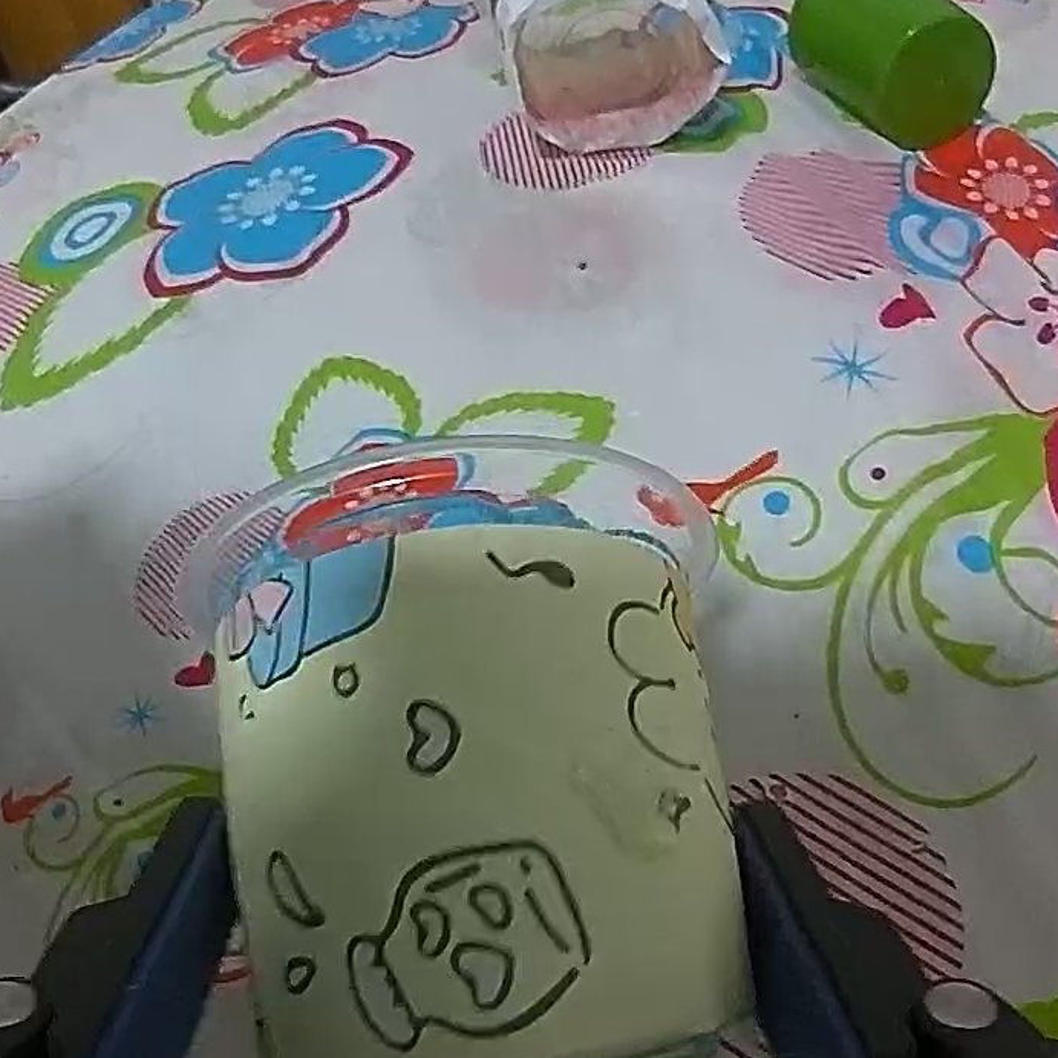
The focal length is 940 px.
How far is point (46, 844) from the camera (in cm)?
16.3
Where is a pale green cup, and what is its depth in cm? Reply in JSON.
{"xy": [486, 835], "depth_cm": 8.7}
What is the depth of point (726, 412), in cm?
19.6
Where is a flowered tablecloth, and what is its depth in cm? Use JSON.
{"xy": [945, 391], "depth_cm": 19.0}
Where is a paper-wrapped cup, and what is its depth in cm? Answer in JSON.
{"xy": [600, 23], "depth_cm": 21.4}
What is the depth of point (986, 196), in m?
0.228
